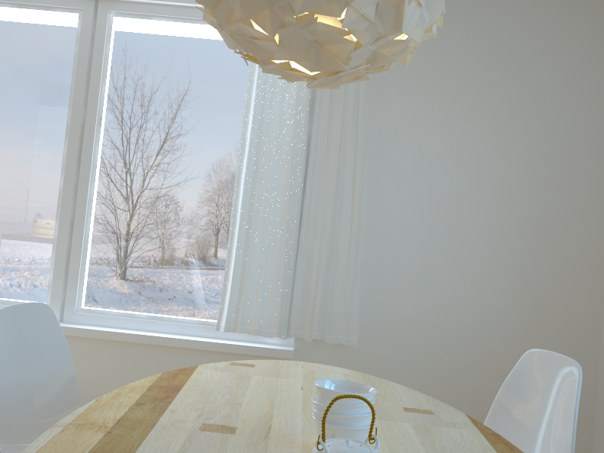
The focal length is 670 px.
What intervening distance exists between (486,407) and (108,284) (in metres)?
2.27

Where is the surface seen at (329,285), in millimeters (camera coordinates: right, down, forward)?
(149, 327, 3778)

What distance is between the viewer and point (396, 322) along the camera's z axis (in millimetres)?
3862

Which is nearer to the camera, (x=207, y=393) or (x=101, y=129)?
(x=207, y=393)

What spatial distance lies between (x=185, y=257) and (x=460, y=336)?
1633 millimetres

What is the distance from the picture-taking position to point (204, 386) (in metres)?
2.12

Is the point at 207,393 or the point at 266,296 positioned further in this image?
the point at 266,296

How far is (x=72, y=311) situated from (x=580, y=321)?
2894mm

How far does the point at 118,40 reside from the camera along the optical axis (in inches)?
155

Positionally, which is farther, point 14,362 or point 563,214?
point 563,214

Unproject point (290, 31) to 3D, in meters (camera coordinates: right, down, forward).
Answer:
(-0.02, -0.40, 1.38)

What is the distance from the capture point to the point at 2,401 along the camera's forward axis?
6.96ft

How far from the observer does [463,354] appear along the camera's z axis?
3.86 m

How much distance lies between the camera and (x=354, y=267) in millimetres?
3779

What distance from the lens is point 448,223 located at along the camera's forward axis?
386 centimetres

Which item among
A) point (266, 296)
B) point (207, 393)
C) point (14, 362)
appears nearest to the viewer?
point (207, 393)

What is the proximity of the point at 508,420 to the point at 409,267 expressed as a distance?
1462 millimetres

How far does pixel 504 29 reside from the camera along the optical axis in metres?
3.84

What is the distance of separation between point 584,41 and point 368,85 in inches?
49.8

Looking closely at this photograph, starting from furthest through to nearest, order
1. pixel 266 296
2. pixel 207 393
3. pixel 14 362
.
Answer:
pixel 266 296 → pixel 14 362 → pixel 207 393

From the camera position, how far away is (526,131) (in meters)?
3.85

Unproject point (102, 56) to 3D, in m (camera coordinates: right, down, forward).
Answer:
(-1.18, -1.00, 3.92)

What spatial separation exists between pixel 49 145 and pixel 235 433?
2800mm
